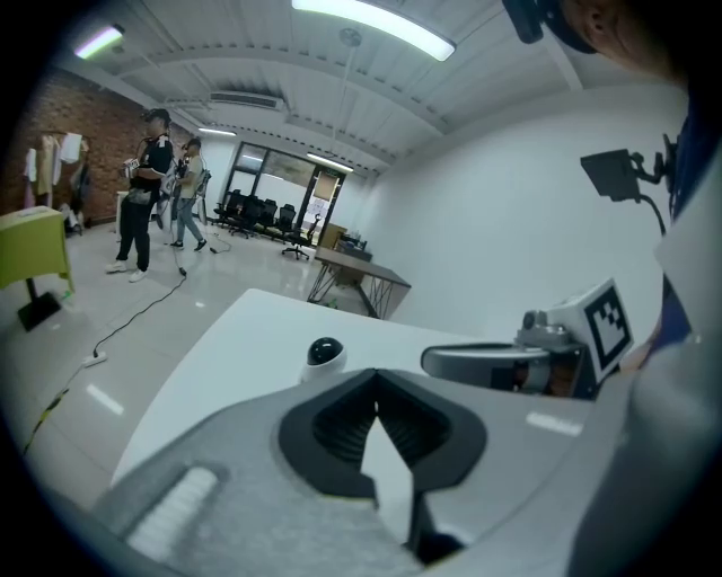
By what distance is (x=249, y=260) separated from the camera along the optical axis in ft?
8.755

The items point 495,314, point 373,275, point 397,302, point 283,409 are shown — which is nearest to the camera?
point 283,409

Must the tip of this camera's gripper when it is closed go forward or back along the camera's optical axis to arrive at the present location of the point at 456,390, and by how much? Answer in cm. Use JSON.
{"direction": "back", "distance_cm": 4.1}

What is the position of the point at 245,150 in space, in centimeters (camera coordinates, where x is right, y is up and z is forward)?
(-323.8, 357.9, 313.2)

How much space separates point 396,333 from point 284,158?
4.854 meters

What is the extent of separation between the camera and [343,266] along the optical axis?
1.534 meters

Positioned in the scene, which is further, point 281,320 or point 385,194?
point 385,194

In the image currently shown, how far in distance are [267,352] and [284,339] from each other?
0.198ft

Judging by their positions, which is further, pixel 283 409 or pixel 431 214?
pixel 431 214

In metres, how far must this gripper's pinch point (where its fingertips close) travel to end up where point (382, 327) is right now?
0.533

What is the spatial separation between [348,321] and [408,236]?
1.805 metres

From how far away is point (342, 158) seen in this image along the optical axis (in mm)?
3696

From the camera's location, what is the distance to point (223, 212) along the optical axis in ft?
11.720

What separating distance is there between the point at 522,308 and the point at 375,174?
4.455m

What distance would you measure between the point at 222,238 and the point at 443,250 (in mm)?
4340

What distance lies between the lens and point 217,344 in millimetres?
268

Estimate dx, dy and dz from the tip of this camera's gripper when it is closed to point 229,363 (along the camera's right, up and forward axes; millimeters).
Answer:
(-268, -89, 138)

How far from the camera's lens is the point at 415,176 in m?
2.337

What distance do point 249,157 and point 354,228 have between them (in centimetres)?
345.6

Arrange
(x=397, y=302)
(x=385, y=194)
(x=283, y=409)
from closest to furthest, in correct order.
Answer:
(x=283, y=409)
(x=397, y=302)
(x=385, y=194)

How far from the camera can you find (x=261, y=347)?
32.2cm

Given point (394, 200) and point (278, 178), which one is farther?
point (278, 178)

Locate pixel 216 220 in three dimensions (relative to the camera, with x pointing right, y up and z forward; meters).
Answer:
(-4.241, 1.851, 3.588)

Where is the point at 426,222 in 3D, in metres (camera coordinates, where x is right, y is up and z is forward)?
(0.656, 0.737, 1.820)

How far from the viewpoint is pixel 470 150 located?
134.8 centimetres

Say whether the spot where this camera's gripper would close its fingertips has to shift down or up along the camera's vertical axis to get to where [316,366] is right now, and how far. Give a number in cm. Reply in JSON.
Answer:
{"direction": "down", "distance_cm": 6.7}

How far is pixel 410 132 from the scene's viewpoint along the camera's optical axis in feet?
7.234
